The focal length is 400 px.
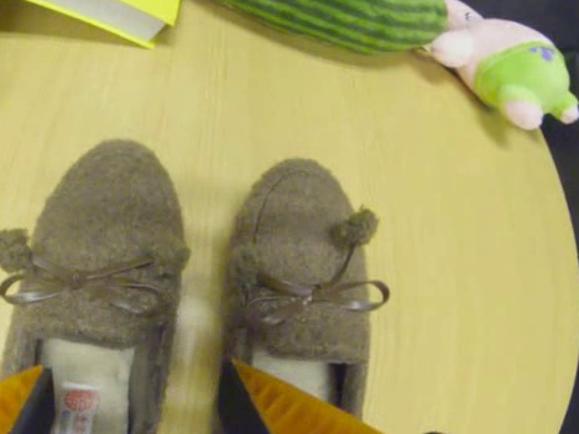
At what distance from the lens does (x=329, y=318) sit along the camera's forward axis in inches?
7.23

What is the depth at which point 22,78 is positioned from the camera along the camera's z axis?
258 millimetres

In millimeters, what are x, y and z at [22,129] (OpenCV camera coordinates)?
(-190, -77, 237)

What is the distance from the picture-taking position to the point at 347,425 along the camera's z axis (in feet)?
0.35

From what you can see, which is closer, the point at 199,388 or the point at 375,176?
the point at 199,388

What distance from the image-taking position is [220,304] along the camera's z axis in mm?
232

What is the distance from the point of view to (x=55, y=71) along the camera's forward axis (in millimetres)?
272

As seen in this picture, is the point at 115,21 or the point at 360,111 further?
the point at 360,111

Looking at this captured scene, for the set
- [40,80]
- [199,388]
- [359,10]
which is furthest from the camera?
[359,10]

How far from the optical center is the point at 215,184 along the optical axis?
10.49 inches

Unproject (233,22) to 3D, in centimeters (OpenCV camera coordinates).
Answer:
(-4.2, -23.7, 38.0)

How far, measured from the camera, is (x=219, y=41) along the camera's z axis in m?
0.35

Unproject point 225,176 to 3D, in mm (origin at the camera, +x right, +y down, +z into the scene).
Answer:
(-44, -32, 272)

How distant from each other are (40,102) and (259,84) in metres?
0.19

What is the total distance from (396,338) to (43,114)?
31.8 centimetres

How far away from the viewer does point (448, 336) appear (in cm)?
27.5

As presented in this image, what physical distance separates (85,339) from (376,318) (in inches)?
7.33

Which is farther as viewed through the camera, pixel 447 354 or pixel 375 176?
pixel 375 176

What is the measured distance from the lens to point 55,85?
0.869 feet

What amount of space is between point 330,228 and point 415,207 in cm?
14.3

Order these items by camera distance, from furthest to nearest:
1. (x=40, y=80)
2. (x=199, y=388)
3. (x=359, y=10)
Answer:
1. (x=359, y=10)
2. (x=40, y=80)
3. (x=199, y=388)

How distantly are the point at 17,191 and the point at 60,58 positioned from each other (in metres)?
0.16

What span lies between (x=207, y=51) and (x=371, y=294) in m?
0.28
